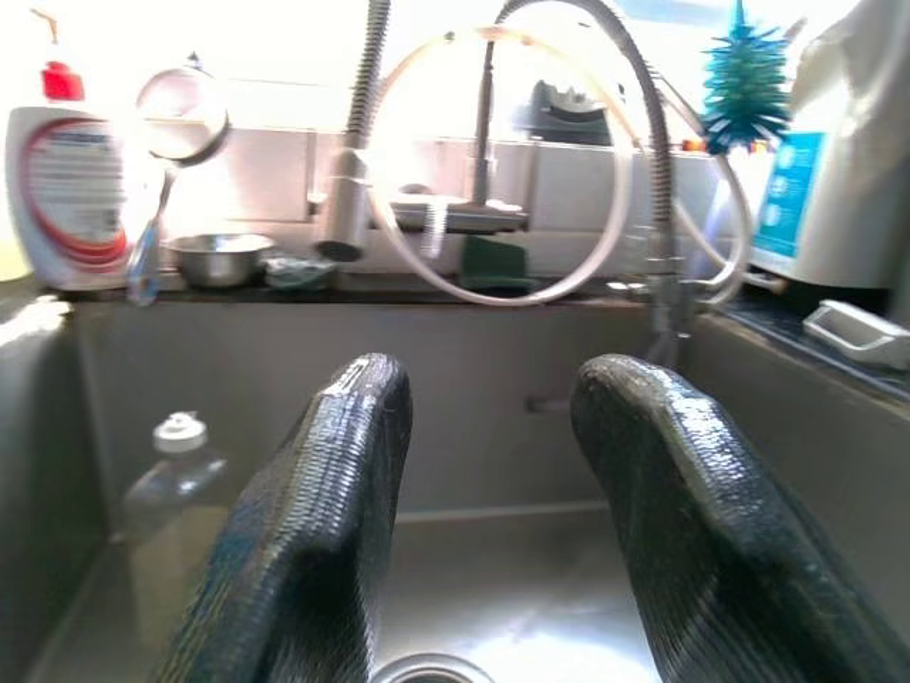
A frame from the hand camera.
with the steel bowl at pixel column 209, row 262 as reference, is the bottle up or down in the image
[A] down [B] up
A
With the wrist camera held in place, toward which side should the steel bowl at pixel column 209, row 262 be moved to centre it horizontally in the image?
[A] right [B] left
A
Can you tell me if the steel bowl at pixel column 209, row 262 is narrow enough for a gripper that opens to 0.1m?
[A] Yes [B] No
A
